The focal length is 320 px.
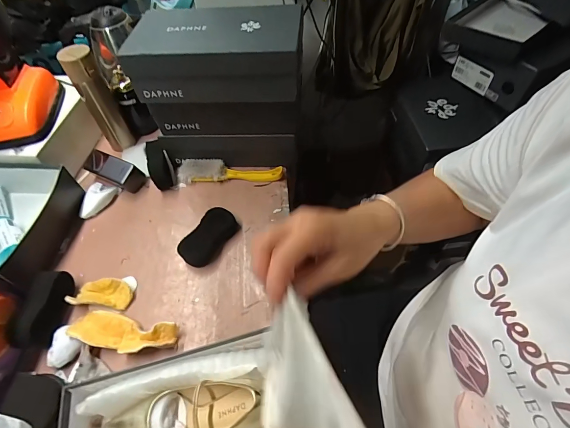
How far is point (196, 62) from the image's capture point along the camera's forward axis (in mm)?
520

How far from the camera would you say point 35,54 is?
2.796 feet

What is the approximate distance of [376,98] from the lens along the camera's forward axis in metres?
1.049

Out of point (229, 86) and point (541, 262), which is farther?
point (229, 86)

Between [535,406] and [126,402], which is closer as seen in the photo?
[535,406]

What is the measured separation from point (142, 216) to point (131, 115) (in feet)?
0.878

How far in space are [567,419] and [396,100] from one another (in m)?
1.009

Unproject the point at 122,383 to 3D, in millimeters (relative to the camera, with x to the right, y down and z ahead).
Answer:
(-215, 223, 417)

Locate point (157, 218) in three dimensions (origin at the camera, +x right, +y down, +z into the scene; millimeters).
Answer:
(-271, 10, 678)

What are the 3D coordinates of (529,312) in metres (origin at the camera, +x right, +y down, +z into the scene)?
(0.163, 0.066, 0.222)

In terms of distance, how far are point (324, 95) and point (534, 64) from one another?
1.699ft

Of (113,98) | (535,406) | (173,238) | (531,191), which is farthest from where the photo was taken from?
(113,98)

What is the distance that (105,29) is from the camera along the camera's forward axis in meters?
0.758

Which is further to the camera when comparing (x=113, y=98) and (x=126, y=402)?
(x=113, y=98)

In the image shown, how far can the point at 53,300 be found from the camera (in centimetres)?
54.2

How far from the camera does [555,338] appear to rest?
20.5 cm

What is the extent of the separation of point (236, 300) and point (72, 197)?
42.2 cm

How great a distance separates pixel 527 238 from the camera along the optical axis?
0.769 feet

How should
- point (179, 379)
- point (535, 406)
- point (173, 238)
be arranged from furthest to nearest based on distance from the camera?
point (173, 238) → point (179, 379) → point (535, 406)

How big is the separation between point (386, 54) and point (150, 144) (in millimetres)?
678

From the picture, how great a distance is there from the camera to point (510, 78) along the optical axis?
701 millimetres

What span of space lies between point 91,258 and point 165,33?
1.438 ft

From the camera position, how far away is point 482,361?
25.1 centimetres
